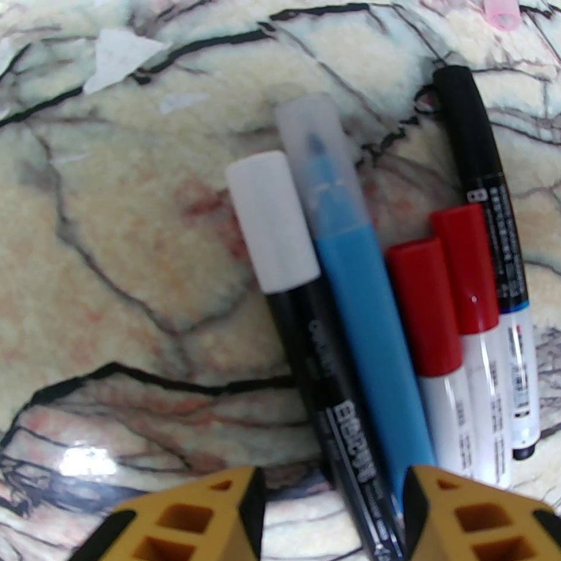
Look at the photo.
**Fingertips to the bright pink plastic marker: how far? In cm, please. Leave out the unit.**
18

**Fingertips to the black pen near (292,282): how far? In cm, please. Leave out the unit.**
5

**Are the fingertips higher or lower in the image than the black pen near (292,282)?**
lower

